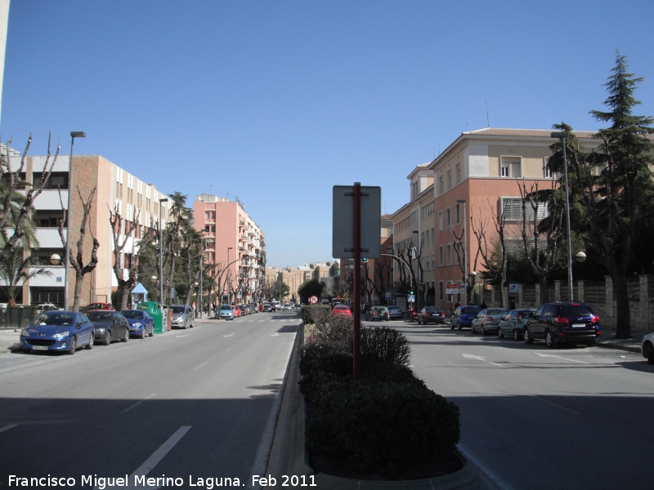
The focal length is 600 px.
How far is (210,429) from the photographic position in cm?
869

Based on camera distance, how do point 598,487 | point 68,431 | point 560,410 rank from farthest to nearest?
point 560,410
point 68,431
point 598,487

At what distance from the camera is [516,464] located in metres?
6.89

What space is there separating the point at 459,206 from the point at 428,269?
51.0 ft

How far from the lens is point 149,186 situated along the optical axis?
65562mm

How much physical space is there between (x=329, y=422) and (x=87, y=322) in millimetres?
20157

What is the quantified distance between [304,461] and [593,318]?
1995 cm

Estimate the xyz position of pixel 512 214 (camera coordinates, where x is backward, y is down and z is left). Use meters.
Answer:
(-56.69, -2.87, -17.44)

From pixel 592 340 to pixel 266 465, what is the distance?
1937 centimetres

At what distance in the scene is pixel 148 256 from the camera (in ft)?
207

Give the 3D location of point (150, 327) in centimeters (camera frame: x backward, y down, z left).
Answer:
(-3362, 462, 984)

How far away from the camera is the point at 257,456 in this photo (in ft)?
23.7

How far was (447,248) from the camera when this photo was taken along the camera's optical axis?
6425cm

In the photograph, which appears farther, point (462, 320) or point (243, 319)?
point (243, 319)

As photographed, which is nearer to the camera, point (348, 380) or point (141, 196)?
point (348, 380)

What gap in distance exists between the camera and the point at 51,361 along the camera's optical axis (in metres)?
19.4

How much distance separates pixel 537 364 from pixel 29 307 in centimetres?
2888

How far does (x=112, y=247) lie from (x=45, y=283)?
6.37 metres

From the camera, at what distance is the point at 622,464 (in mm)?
6809

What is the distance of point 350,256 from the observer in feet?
26.3

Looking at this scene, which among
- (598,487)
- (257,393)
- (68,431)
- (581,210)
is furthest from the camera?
(581,210)

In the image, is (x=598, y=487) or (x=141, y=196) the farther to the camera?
(x=141, y=196)

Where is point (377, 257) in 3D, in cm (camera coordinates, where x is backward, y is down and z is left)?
(-712, 15, -59)
